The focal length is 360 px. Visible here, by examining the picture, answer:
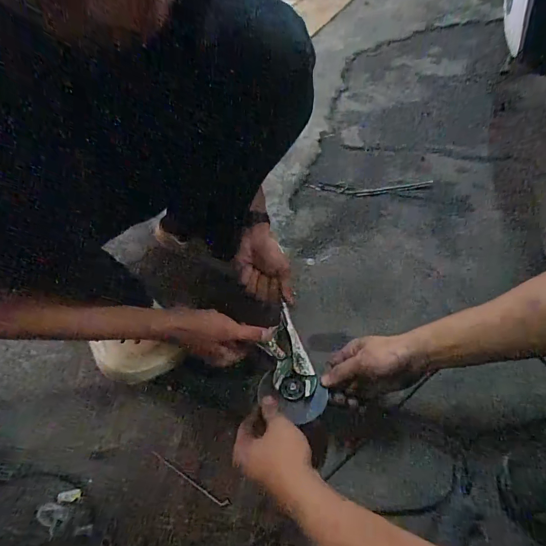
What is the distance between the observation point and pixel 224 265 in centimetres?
58.1

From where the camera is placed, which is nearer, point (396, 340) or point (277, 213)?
point (396, 340)

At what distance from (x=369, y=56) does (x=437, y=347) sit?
4.001ft

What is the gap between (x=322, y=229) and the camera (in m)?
0.76

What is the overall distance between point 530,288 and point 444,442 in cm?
22.3

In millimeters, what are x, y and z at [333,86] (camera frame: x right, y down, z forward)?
(205, -618, 1196)

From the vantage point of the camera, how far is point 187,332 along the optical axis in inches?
17.70

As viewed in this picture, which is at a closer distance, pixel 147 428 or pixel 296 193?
pixel 147 428

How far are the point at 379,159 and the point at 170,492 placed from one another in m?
0.83

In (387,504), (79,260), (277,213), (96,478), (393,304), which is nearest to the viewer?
(387,504)

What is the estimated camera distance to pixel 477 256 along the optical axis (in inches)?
25.82

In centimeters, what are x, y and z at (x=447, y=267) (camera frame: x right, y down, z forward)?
(32.6, -1.0, 65.1)

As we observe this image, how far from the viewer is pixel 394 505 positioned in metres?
0.41

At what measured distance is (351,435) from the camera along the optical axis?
0.47m

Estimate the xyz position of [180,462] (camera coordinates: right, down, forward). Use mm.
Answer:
(-123, 253, 474)

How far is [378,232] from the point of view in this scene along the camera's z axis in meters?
0.74

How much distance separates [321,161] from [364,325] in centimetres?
48.7

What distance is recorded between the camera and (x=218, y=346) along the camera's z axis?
0.46m

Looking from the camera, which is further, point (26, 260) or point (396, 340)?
point (26, 260)

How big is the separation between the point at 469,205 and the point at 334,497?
0.67 m

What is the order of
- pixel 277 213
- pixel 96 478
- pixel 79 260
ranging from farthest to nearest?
1. pixel 277 213
2. pixel 79 260
3. pixel 96 478

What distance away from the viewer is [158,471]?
0.47 m

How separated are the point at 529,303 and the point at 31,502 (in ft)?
2.05
